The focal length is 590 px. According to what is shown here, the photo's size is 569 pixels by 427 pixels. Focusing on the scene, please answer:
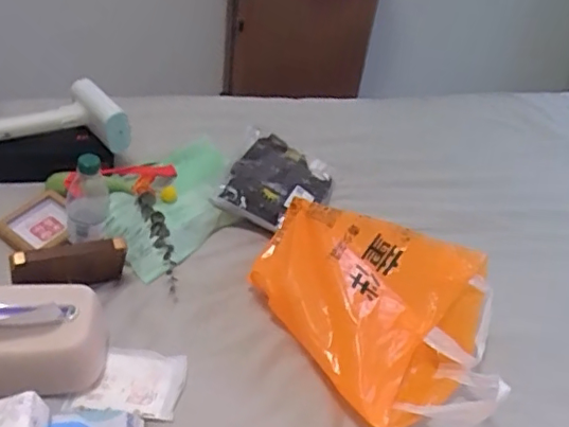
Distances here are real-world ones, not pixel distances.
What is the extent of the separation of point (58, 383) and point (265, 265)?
0.327m

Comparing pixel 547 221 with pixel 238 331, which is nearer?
pixel 238 331

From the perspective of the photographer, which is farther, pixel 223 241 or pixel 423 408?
pixel 223 241

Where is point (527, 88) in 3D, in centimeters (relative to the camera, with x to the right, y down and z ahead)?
(61.9, -31.9, 153.2)

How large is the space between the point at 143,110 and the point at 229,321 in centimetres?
66.8

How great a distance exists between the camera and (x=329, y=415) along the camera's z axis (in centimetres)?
77.3

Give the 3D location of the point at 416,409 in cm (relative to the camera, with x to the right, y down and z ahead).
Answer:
(17.2, 25.4, 77.7)

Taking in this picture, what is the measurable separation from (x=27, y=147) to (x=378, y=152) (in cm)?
71.6

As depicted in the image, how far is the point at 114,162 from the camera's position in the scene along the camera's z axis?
1092mm

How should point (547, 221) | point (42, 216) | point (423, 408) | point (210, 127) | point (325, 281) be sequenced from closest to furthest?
point (423, 408)
point (325, 281)
point (42, 216)
point (547, 221)
point (210, 127)

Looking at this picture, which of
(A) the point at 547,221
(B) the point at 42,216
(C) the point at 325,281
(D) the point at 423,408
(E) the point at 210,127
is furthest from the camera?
(E) the point at 210,127

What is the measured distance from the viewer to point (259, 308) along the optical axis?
35.73 inches

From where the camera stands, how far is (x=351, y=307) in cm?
84.3

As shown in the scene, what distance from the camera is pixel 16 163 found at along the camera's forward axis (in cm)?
107.4

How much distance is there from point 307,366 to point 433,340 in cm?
18.3

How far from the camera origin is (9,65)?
149.0 cm

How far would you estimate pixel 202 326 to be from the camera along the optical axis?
874mm

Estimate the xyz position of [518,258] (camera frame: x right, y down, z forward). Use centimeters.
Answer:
(40.8, 7.7, 104.7)

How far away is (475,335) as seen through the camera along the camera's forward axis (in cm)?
88.4

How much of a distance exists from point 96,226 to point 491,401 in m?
0.590

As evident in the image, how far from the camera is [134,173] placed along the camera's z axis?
1037mm

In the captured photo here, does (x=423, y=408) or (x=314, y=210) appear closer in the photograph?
(x=423, y=408)

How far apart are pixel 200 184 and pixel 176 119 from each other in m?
0.325
